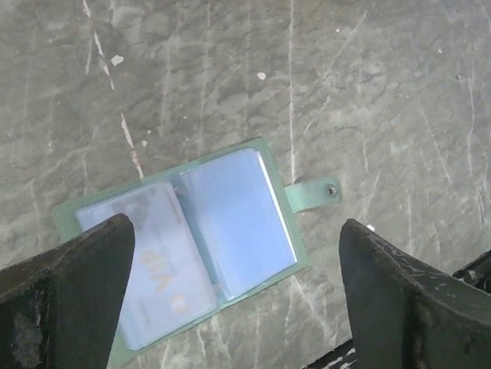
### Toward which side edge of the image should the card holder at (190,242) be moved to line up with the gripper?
right

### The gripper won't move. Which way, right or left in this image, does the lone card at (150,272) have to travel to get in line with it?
right

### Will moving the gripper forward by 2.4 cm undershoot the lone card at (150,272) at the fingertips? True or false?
true

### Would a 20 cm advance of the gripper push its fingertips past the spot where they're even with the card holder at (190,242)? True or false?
true

